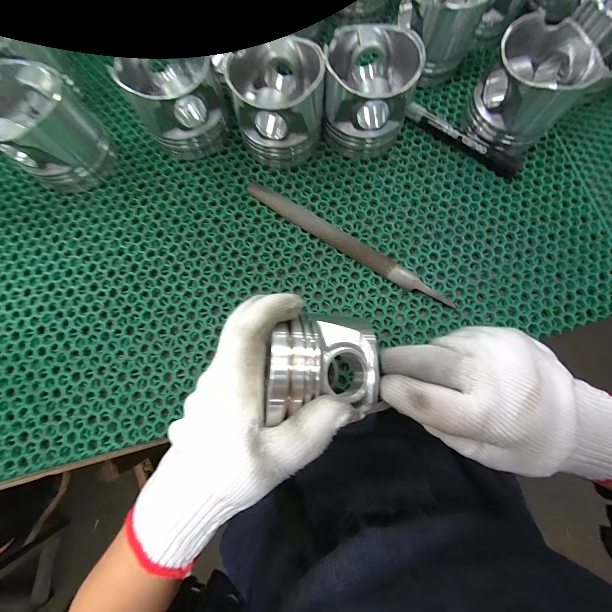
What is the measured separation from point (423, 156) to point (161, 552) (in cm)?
39.5

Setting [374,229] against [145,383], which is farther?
[374,229]

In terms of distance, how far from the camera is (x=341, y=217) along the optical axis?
285 millimetres

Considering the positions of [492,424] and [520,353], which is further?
[520,353]

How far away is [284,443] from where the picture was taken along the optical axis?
14.5 centimetres

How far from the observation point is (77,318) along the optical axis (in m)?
0.264

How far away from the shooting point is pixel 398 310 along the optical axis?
263mm

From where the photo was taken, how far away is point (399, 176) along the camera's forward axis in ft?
0.968

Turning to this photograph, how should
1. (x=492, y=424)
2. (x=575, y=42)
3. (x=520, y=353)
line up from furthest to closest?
(x=575, y=42) > (x=520, y=353) > (x=492, y=424)

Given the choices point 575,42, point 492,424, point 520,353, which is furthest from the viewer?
point 575,42

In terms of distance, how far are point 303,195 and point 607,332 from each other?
1.464ft

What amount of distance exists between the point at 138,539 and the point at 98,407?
0.468 feet

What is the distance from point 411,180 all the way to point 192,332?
280 mm

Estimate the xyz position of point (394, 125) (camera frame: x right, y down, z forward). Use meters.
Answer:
(0.089, -0.180, 0.269)

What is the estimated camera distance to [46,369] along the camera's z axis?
253 mm

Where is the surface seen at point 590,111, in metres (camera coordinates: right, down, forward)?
(0.333, -0.228, 0.316)

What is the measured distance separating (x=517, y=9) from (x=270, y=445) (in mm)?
501

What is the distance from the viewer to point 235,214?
0.287 meters

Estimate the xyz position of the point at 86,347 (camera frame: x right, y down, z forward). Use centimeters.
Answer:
(-20.9, 3.9, 25.7)

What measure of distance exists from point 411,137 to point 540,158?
14.1 cm

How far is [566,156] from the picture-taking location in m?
0.296

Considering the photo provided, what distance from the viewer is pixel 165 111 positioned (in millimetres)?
247
